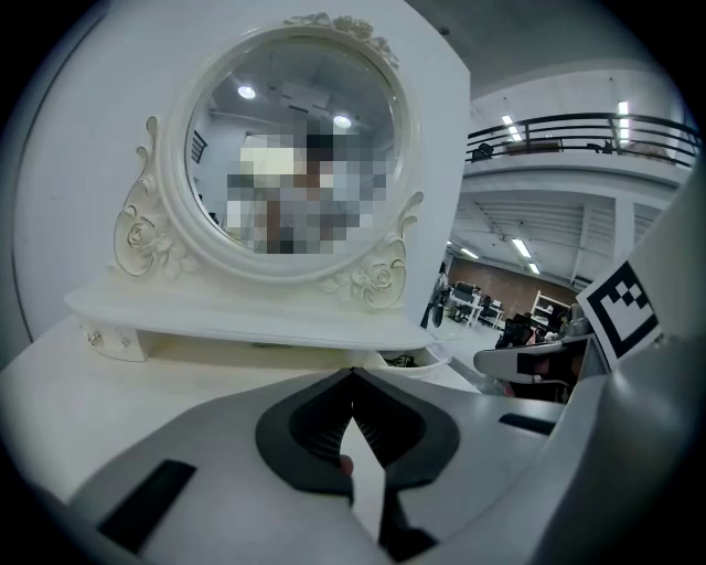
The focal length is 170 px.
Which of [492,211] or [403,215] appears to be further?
[492,211]

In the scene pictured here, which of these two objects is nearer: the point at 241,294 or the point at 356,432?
the point at 356,432

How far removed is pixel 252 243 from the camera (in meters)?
0.28

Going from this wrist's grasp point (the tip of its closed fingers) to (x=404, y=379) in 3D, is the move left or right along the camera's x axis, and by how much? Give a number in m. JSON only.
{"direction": "right", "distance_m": 0.022}

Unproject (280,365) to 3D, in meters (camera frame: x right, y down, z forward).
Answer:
(-0.132, 0.153, 0.284)

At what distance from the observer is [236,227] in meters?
0.27

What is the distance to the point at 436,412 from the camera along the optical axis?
51 millimetres

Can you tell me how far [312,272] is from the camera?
317 mm

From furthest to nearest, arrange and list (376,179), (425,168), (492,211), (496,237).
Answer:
(496,237) > (492,211) > (425,168) > (376,179)

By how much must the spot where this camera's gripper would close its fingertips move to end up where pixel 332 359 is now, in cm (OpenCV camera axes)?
(-4.7, 11.0, 23.6)

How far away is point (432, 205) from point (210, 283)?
1.892ft

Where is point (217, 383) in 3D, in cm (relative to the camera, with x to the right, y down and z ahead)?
(-20.4, 15.2, 19.4)

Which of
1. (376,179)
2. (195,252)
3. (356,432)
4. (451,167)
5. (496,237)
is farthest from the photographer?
(496,237)

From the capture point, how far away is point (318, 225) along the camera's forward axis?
1.035 feet

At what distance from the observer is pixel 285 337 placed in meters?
0.23

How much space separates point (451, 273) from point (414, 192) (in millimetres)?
5073

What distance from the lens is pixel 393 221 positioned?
0.35 m

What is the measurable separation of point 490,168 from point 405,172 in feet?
8.40

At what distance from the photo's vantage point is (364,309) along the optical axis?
0.40 meters

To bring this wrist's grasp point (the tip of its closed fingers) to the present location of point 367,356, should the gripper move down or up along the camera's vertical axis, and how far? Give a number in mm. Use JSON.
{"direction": "down", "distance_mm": 87}

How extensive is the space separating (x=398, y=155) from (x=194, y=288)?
0.52 meters

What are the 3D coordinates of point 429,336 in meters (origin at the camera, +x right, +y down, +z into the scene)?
(0.188, 0.123, 0.367)

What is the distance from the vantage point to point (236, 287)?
0.28 m

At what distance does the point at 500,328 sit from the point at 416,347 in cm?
567.5

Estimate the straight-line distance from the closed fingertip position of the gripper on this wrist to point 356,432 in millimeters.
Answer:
178

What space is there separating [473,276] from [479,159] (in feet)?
10.65

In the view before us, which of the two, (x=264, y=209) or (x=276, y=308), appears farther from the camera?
(x=276, y=308)
